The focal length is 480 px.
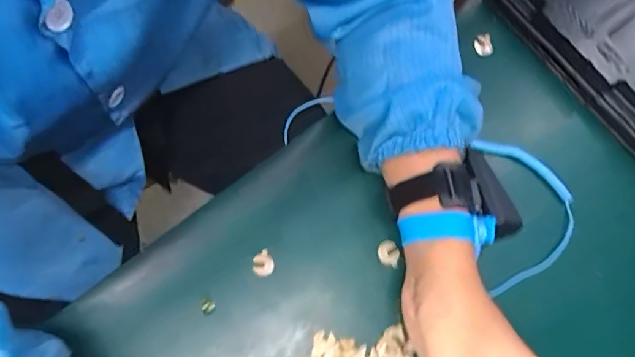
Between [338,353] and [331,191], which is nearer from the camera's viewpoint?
[338,353]

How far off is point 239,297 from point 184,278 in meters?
0.050

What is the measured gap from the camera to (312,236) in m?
0.420

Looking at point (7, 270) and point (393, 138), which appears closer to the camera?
point (393, 138)

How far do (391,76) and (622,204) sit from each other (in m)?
0.253

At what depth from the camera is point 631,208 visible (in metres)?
0.436

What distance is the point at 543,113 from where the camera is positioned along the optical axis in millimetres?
470

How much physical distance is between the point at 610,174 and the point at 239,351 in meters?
0.370

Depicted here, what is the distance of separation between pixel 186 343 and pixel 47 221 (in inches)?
10.17

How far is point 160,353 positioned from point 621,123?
0.445m

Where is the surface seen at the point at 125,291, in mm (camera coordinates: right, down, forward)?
(-158, 93, 393)

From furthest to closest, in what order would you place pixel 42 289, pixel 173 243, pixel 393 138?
1. pixel 42 289
2. pixel 173 243
3. pixel 393 138

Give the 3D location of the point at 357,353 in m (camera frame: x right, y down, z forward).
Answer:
(0.032, 0.138, 0.380)

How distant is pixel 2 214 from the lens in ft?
1.642

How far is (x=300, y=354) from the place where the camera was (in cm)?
37.9

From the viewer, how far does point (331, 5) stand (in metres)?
0.390

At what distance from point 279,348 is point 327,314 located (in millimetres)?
47

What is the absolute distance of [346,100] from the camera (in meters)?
0.412

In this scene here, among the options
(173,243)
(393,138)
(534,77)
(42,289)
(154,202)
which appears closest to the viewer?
(393,138)

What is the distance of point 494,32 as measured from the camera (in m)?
0.470

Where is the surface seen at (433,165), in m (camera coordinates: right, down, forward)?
(0.086, -0.010, 0.355)

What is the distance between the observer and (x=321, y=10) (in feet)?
1.301

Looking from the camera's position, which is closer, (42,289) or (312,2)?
(312,2)
